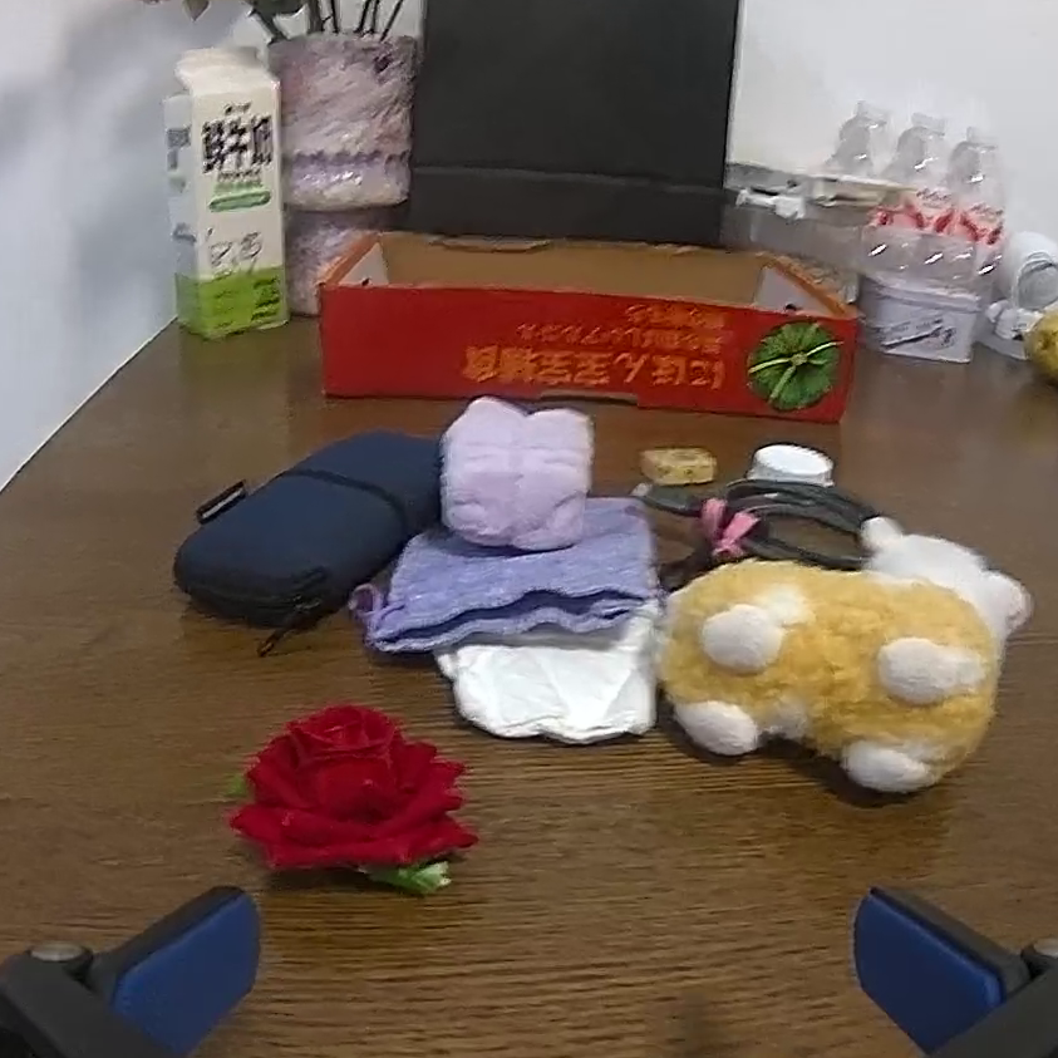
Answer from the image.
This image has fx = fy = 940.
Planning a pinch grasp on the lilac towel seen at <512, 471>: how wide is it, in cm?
5.5 cm
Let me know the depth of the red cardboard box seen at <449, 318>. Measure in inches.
20.1 in
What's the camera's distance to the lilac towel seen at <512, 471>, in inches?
13.4 in
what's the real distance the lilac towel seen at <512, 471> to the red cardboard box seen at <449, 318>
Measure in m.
0.216 m
